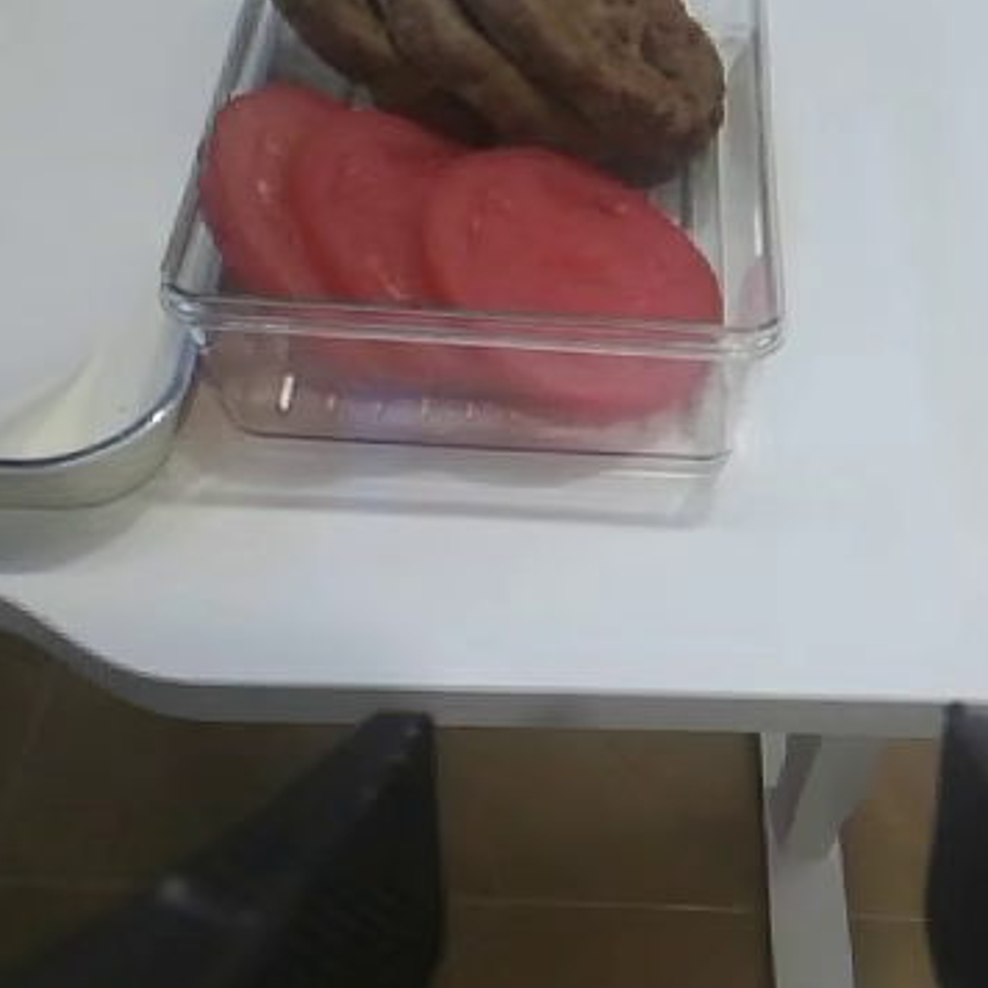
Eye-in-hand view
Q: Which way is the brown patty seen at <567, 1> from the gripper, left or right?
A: left
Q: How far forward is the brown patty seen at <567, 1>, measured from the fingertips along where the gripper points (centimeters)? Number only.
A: 28.4
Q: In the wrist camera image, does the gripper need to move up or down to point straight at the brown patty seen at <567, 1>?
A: up
